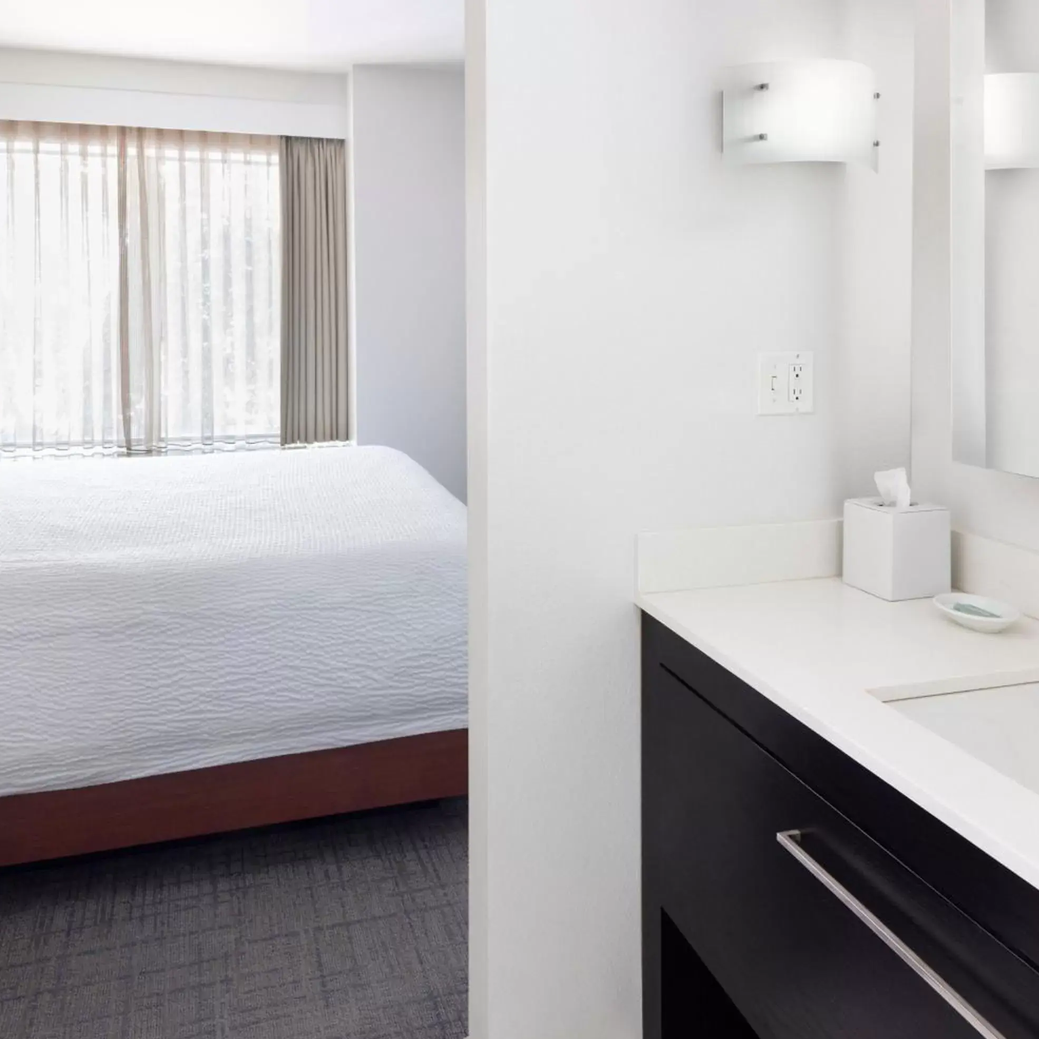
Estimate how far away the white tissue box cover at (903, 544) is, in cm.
164.4
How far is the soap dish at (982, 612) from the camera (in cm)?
150.1
